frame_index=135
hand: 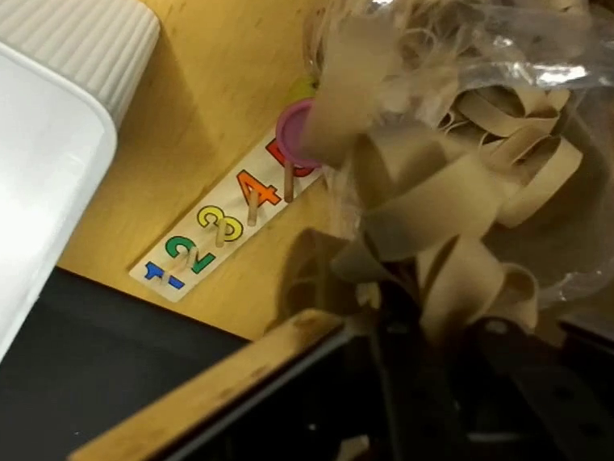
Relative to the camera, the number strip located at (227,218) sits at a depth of 49.8 cm.
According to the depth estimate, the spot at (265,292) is 55.0 cm from the camera.
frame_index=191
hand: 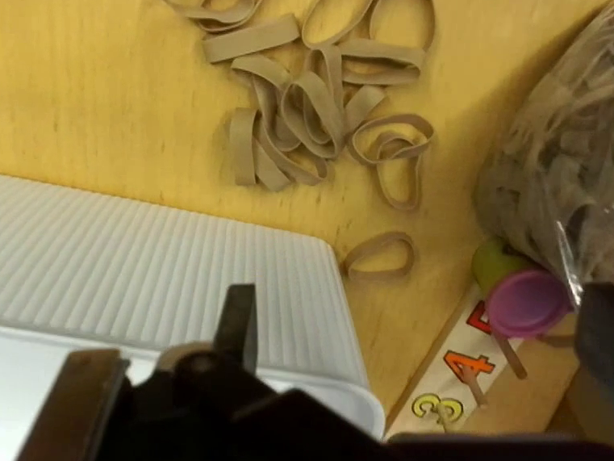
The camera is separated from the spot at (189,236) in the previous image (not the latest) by 51.0 cm.
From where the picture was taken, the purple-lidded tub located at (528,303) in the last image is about 37.2 cm away.
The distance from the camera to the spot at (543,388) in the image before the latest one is 9.6 cm.
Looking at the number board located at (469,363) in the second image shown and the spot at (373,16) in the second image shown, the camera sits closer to the spot at (373,16) in the second image shown.
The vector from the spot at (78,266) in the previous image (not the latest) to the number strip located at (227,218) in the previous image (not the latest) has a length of 15.7 cm.
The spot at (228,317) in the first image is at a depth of 57.2 cm.
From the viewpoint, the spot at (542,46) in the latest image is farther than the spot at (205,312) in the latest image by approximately 5.3 cm.
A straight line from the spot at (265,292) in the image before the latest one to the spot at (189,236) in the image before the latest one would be 9.1 cm long.
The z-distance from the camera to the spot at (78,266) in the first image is 54.5 cm.
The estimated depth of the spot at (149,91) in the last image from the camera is 35.8 cm.
